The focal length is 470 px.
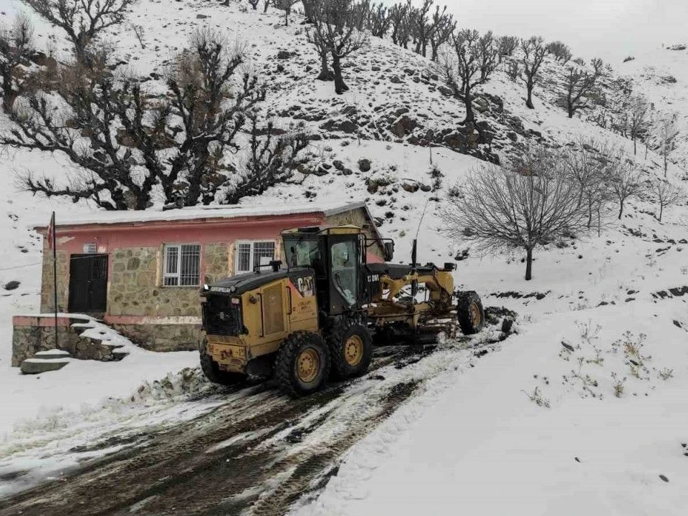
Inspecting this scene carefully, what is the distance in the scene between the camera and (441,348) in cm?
1003

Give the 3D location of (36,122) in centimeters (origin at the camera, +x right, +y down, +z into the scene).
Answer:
(-1191, -528, 1956)

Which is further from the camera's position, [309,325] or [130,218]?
[130,218]

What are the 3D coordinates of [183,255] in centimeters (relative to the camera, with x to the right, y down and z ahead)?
(-470, -8, 1438)

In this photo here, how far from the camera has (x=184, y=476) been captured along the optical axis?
4.95 meters

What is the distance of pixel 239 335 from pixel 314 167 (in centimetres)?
2398

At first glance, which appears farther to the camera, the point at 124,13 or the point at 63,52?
the point at 124,13

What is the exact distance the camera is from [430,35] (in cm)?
4896

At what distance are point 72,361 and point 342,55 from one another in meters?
31.4

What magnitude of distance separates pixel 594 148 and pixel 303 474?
130 feet

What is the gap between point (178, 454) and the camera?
5.60m

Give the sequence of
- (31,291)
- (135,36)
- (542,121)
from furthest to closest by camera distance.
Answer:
(135,36) > (542,121) > (31,291)

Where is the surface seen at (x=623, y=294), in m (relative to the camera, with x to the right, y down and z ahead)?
(7.83, 1.01, 12.51)

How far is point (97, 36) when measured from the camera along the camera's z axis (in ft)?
131

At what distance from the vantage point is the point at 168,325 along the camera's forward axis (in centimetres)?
1399

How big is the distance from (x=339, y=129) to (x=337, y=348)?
28.3 meters

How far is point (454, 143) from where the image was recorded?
3273cm

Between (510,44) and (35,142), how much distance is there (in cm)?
4784

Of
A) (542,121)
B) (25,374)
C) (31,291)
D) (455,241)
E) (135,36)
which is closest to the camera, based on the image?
(25,374)

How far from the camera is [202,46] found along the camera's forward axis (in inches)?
797

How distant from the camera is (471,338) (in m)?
10.8

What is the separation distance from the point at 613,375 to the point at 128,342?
12.1m

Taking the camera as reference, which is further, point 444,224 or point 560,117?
point 560,117
